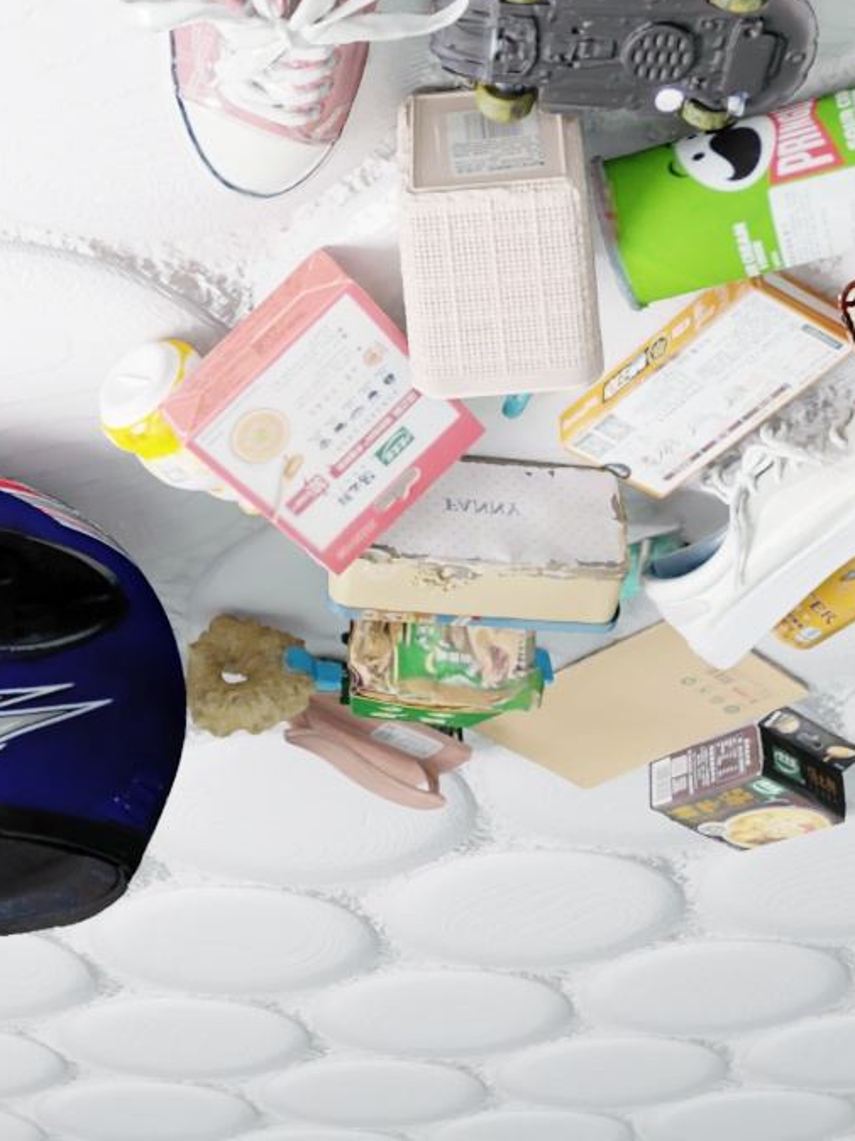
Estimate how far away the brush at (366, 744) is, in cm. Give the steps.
Edges: (288, 723), (444, 802)
True size across the view: about 12.1 cm
Apparent size = sqrt((444 - 288)^2 + (802 - 723)^2) = 175 px
Focal length: about 1550 px
Distance = focal length * true size / apparent size = 1550 * 12.1 / 175 = 107.2 cm
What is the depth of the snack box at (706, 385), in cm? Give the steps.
Edges: (589, 463), (812, 291)
True size across the view: about 14.8 cm
Apparent size = sqrt((812 - 589)^2 + (463 - 291)^2) = 282 px
Distance = focal length * true size / apparent size = 1550 * 14.8 / 282 = 81.3 cm
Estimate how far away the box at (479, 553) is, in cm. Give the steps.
Edges: (330, 577), (621, 600)
True size across the view: about 16.5 cm
Apparent size = sqrt((621 - 330)^2 + (600 - 577)^2) = 292 px
Distance = focal length * true size / apparent size = 1550 * 16.5 / 292 = 87.6 cm
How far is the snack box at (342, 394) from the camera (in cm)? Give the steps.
Edges: (236, 325), (412, 504)
True size across the view: about 12.6 cm
Apparent size = sqrt((412 - 236)^2 + (504 - 325)^2) = 251 px
Distance = focal length * true size / apparent size = 1550 * 12.6 / 251 = 77.8 cm
